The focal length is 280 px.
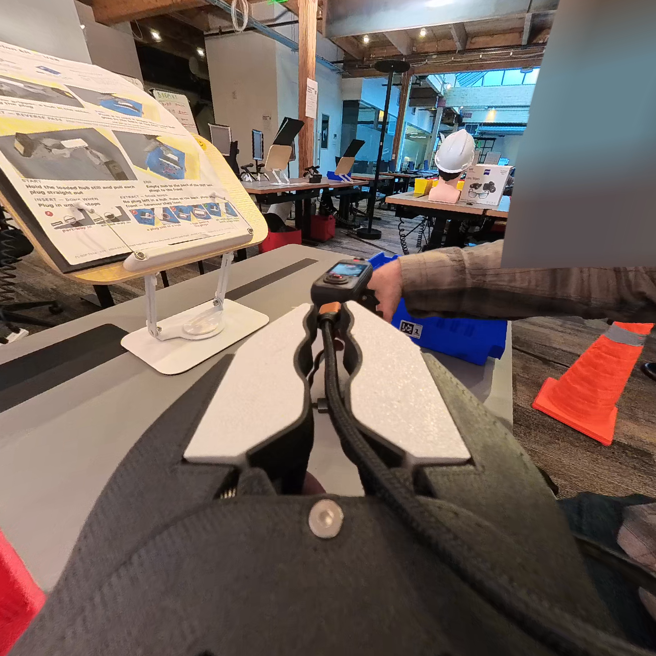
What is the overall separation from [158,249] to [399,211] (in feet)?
6.321

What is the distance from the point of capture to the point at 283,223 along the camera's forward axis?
3054mm

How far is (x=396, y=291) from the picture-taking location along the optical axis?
377mm

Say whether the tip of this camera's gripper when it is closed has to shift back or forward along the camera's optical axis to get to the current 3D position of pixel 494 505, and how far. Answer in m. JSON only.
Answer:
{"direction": "back", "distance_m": 0.088}

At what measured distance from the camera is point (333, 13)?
3687 millimetres

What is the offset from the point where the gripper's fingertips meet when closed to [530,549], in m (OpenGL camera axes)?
(0.035, -0.049, 0.094)

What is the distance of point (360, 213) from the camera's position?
497.8cm

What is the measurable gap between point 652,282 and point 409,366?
0.397 meters

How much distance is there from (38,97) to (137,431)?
44.7 centimetres

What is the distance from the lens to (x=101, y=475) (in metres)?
0.288

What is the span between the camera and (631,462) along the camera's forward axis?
113.1 cm

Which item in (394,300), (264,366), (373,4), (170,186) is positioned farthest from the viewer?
(373,4)

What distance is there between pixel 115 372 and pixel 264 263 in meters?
0.532

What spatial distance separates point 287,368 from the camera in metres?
0.087

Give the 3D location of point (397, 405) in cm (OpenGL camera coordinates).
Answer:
(1.9, -2.1, -7.5)

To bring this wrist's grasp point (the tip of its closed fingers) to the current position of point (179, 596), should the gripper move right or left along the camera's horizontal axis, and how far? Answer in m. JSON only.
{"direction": "left", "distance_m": 0.022}

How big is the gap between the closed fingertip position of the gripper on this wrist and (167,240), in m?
0.355

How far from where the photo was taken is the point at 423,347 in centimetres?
52.2

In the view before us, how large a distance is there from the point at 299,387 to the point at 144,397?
0.395m

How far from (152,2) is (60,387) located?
718.1 cm

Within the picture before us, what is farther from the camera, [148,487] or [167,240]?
[167,240]

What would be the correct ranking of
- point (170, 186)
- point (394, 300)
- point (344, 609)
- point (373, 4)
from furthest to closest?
point (373, 4) → point (170, 186) → point (394, 300) → point (344, 609)

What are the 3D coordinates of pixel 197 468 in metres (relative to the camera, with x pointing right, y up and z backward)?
(-0.029, -0.031, -0.061)

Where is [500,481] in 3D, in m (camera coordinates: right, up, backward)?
(0.036, -0.032, -0.058)

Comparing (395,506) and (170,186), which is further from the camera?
(170,186)

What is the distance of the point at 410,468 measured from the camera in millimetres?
62

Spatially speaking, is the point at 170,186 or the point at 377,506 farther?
the point at 170,186
